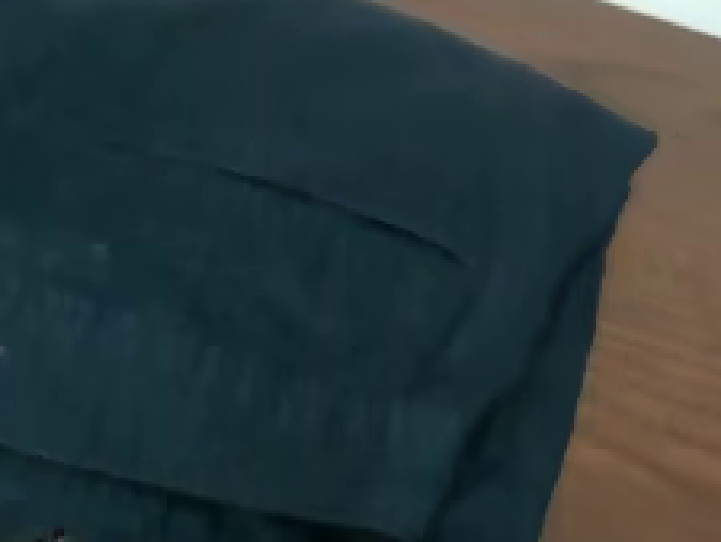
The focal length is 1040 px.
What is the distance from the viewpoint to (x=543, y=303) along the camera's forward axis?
1.054 ft

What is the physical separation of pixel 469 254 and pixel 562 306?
0.05 m

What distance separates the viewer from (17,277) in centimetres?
28.3

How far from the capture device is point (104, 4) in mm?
357

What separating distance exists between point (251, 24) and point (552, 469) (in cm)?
18.2

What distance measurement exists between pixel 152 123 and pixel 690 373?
19.2 centimetres

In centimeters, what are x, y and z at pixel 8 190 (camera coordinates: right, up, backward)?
(-9.0, 2.2, -29.8)

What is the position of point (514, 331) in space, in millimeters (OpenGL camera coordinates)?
(46, -18, -308)

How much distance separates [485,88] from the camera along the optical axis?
0.38m

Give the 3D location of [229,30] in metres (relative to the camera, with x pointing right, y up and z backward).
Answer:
(-0.042, 0.081, -0.361)

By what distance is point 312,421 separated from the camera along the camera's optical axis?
26.9 centimetres

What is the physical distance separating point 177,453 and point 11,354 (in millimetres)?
48

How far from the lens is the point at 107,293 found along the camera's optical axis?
0.28 metres

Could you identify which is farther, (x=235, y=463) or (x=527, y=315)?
(x=527, y=315)

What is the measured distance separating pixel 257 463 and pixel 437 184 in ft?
0.37

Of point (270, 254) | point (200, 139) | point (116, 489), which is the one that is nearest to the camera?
point (116, 489)

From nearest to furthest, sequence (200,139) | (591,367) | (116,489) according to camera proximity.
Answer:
(116,489) < (200,139) < (591,367)

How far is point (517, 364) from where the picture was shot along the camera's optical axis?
30.4 centimetres

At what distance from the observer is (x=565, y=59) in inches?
20.10

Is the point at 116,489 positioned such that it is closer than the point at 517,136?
Yes

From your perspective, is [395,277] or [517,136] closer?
[395,277]

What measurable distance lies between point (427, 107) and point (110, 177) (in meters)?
0.11

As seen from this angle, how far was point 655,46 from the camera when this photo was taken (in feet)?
1.78
